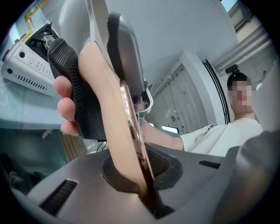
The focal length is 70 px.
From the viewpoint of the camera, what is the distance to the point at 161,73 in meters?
1.557

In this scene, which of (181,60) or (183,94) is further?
(183,94)

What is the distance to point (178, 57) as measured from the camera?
1015 mm

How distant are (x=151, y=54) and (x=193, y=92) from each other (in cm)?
126.5

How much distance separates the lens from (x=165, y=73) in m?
1.603

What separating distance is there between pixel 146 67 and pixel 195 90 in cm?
121.9

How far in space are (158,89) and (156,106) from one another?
1310 millimetres

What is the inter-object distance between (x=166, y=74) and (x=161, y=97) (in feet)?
4.090

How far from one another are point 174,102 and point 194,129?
1075mm

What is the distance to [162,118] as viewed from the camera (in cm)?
338.0

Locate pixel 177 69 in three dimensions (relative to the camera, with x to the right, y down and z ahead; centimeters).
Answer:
(89.6, -101.7, 129.6)

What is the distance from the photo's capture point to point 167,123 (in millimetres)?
3001

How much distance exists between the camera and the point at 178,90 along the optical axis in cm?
171.9

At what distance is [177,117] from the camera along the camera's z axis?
7.269 feet

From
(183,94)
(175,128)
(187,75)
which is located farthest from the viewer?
(175,128)

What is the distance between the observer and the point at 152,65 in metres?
1.146

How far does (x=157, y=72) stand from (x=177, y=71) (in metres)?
0.569

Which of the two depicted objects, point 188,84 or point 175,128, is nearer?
point 188,84

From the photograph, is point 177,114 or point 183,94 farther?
point 177,114

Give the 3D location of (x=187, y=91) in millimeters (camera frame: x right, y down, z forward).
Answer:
(1214, -513, 1473)

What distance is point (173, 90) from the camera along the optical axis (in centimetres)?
194.1

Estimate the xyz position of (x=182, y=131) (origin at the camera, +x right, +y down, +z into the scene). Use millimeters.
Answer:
(1530, 721, 2127)

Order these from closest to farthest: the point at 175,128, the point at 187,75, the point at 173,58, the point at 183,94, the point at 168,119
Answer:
the point at 173,58 < the point at 187,75 < the point at 183,94 < the point at 175,128 < the point at 168,119
